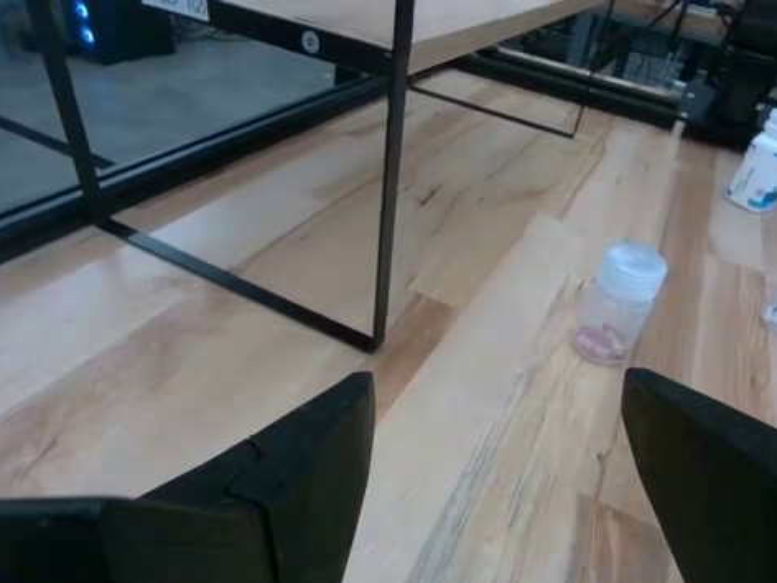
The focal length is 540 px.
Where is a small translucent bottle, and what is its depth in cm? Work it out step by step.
Position in the image: (621, 290)
Edges: (589, 357), (645, 245)
Apparent size = √((645 - 589)² + (357 - 245)²) = 125 px
Real size ≈ 6.8 cm
Distance = focal length × real size / apparent size = 540 × 6.8 / 125 = 29.4 cm
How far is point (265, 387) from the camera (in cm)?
24.8
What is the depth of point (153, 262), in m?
0.309
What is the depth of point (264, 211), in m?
0.370
